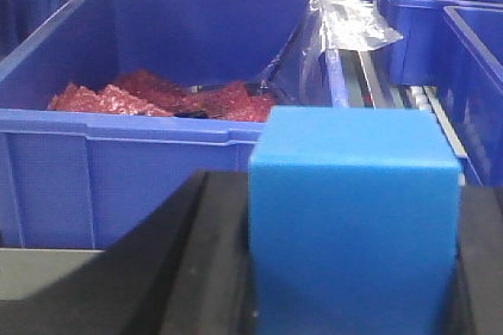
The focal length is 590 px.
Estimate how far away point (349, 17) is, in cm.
83.2
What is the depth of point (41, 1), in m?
0.944
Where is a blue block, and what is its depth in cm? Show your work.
Location: (355, 187)
Opposite edges: (250, 226), (455, 230)
Size in the image = √((455 - 250)² + (230 - 226)²) = 205 px
True size ≈ 3.3 cm
Distance = focal length · true size / size in the image = 590 · 3.3 / 205 = 9.5 cm
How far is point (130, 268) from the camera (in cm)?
8.2
